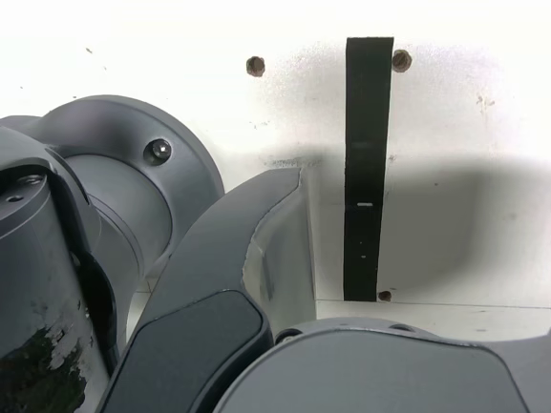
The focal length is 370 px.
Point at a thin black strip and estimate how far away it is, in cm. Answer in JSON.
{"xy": [368, 54], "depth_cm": 16.1}
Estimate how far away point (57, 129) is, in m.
0.169
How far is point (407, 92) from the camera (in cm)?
16.7
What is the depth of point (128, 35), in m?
0.165
